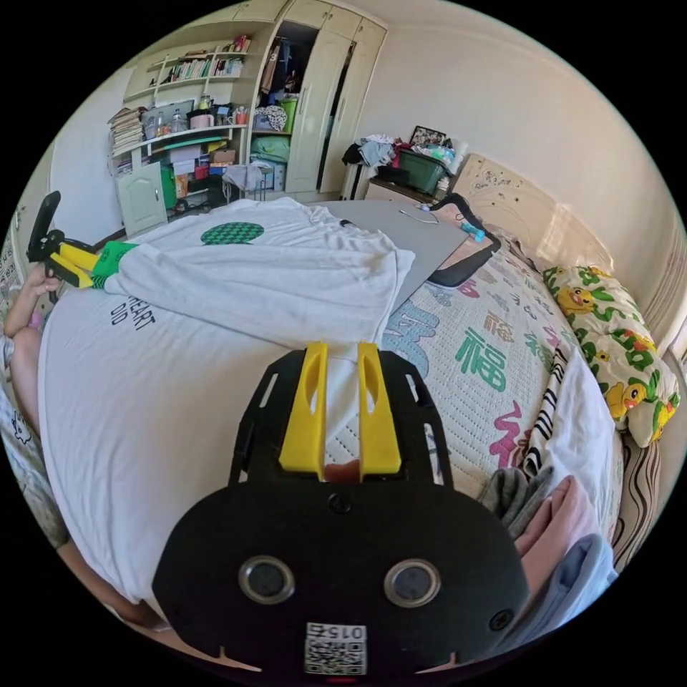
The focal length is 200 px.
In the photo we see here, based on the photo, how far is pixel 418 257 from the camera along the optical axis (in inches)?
16.74

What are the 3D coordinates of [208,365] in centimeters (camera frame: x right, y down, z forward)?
(-12.8, 1.6, 16.5)

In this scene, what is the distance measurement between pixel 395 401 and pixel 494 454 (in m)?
0.198

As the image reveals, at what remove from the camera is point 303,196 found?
6.630 ft

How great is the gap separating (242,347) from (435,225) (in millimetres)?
958

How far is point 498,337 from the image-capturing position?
309 mm

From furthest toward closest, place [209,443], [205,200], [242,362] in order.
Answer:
[205,200] → [242,362] → [209,443]

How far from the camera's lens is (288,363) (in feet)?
0.320

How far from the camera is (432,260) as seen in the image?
440 millimetres

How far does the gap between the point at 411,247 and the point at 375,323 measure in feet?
1.151

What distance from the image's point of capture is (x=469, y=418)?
0.638 ft

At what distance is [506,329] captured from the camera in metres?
0.335

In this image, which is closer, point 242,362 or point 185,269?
point 242,362

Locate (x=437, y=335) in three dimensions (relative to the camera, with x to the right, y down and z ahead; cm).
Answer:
(13.2, -1.7, 26.7)

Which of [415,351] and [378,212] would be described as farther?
[378,212]

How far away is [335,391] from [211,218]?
0.515 m

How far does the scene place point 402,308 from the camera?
29.1 centimetres

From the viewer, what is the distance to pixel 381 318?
24.4cm

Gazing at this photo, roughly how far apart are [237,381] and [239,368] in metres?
0.013

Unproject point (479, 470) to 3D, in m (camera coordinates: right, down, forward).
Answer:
(0.140, 0.126, 0.157)

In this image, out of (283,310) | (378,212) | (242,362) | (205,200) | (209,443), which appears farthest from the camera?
(205,200)

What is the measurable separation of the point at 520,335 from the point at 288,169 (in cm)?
251.3

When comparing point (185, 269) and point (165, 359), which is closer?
point (165, 359)
